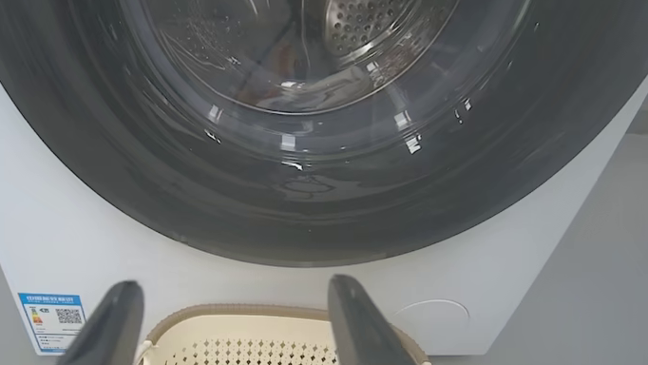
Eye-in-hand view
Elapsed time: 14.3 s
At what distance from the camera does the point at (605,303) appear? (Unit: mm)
764

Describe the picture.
A white front-loading washing machine with a large dark round door is seen up close, with a cream perforated basket below it and two gripper fingers at the bottom edge.

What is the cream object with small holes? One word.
Basket

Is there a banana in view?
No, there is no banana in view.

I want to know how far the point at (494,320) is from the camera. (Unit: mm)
578

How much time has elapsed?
The elapsed time is 14.3 s.

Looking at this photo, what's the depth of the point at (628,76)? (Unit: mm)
363

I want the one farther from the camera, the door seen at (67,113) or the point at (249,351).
point at (249,351)

